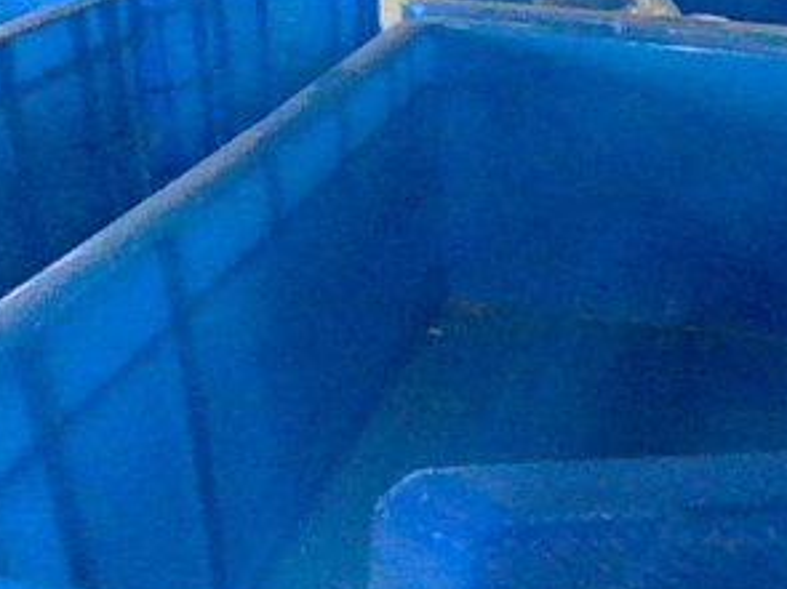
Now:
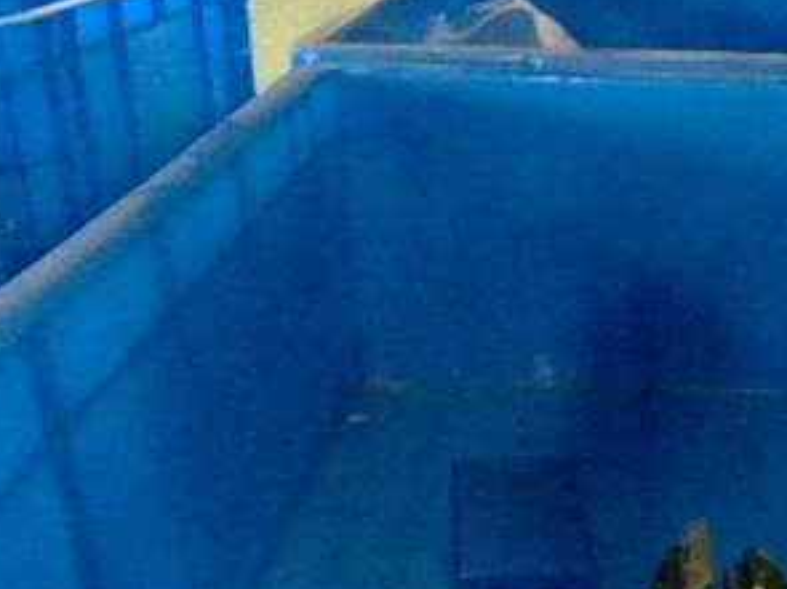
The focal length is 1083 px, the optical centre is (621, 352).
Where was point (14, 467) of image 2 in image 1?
[148, 339]
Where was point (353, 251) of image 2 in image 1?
[444, 185]
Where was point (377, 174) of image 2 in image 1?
[469, 118]
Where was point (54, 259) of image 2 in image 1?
[188, 180]
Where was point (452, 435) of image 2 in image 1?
[516, 355]
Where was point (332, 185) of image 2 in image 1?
[428, 126]
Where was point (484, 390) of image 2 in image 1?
[550, 318]
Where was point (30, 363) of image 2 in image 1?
[165, 260]
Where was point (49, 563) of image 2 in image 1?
[169, 416]
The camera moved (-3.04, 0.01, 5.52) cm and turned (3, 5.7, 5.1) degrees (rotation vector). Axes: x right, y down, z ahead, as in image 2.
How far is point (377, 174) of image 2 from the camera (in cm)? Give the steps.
In image 1: (469, 118)
Lens distortion: small
With the camera's turn undone = (469, 118) rotated by (-3, -5.7, -5.1) degrees = (341, 192)
Shift in x = 341 - 377 = -36 px
Pixels from centre = 341 - 621 = -280 px
Depth = (focal length * move right - pixels from centre * move ahead) / shift = (1083 * (-3.04) - (-280) * 5.52) / (-36) = (-3292.32 - (-1545.6)) / (-36) = -1746.72 / (-36) = 48.5 cm
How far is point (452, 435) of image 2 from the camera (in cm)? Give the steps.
In image 1: (516, 355)
Lens distortion: small
With the camera's turn undone = (516, 355) rotated by (-3, -5.7, -5.1) degrees = (409, 427)
Shift in x = 409 - 452 = -43 px
Pixels from centre = 409 - 621 = -212 px
Depth = (focal length * move right - pixels from centre * move ahead) / shift = (1083 * (-3.04) - (-212) * 5.52) / (-43) = (-3292.32 - (-1170.24)) / (-43) = -2122.08 / (-43) = 49.4 cm
